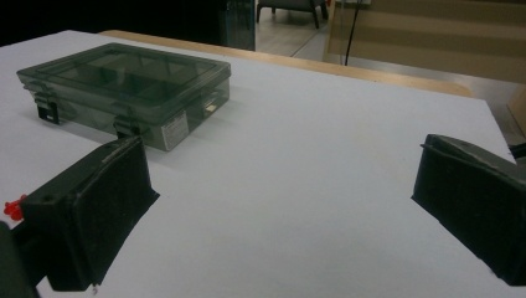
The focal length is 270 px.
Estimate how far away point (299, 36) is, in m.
3.113
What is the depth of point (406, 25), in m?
1.335
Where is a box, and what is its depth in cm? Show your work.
Position in the image: (128, 90)
Endpoints: (18, 76), (216, 110)
Size in the image = √((216 − 18)² + (110 − 76)²) = 201 px
Physical size ≈ 21.6 cm
Distance = focal length × physical size / size in the image = 270 × 21.6 / 201 = 29.0 cm
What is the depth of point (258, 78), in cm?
40.9
